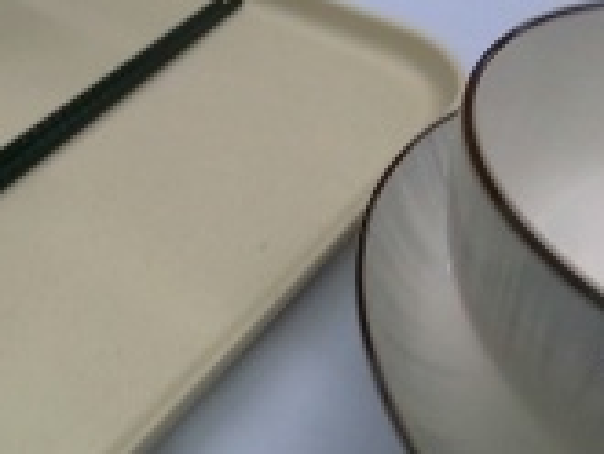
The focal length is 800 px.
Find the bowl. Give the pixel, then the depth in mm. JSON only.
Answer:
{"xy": [580, 159], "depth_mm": 179}

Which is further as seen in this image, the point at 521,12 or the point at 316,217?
the point at 521,12

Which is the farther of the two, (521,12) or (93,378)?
(521,12)

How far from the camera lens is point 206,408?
17.5cm

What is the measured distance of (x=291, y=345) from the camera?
0.190 meters

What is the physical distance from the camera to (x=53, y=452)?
0.160 m

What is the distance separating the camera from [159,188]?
220mm

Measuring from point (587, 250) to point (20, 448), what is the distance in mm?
124

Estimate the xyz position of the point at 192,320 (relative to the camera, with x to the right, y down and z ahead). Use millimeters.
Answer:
(-26, 22, 187)

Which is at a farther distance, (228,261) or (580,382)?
(228,261)

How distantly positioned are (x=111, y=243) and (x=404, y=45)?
12.9 centimetres

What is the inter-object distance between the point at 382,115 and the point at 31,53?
4.78 inches

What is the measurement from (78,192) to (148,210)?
0.021 m

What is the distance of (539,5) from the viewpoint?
32.1cm

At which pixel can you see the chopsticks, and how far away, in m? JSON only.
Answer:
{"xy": [82, 111], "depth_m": 0.240}

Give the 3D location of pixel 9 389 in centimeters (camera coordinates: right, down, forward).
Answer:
(-6.4, 3.5, 16.9)

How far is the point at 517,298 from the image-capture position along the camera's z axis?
0.421 ft

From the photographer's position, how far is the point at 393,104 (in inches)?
10.23

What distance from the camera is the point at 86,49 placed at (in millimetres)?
268
